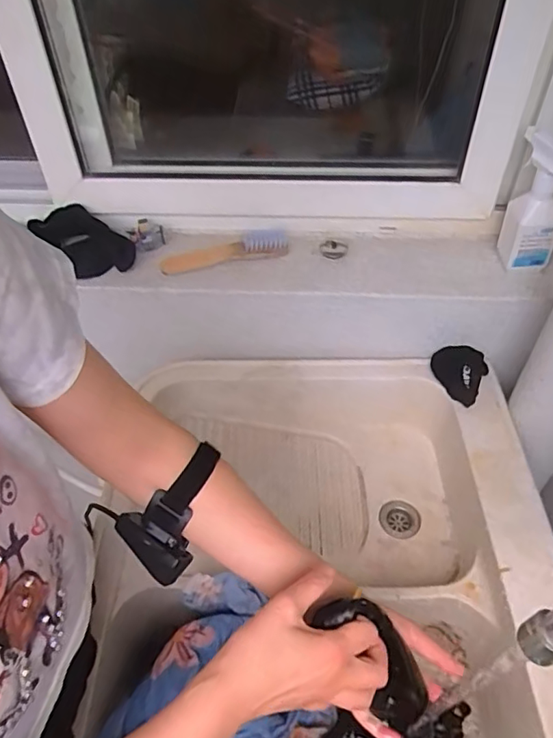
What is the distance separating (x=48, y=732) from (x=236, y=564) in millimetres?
194

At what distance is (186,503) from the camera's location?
16.98 inches

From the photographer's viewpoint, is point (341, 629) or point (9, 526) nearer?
point (9, 526)

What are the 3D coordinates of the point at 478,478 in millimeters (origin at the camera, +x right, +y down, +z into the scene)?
(288, 156, 763)

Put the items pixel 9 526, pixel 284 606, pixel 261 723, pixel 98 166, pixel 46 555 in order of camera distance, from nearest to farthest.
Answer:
pixel 9 526, pixel 46 555, pixel 284 606, pixel 261 723, pixel 98 166

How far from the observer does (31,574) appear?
1.065 ft

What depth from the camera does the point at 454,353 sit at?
875 mm

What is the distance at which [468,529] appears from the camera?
0.821 m

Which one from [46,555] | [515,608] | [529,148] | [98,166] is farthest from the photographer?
[98,166]

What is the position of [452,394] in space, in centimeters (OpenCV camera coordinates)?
(28.0, 4.1, 85.5)

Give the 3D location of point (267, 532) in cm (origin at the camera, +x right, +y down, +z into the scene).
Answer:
(-0.8, 13.6, 44.7)

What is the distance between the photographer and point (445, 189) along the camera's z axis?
0.812m

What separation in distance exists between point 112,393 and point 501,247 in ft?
2.200

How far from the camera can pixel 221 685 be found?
358 millimetres

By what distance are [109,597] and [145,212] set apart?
570mm

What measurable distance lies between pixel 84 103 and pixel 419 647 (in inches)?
30.96

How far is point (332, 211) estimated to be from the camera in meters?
0.847

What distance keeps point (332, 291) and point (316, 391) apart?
0.598 feet

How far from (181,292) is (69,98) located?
30.6 cm

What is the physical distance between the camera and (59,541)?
37.6 centimetres

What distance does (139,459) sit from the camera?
1.374 ft

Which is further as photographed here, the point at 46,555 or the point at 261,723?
the point at 261,723

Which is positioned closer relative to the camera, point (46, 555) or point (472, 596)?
point (46, 555)
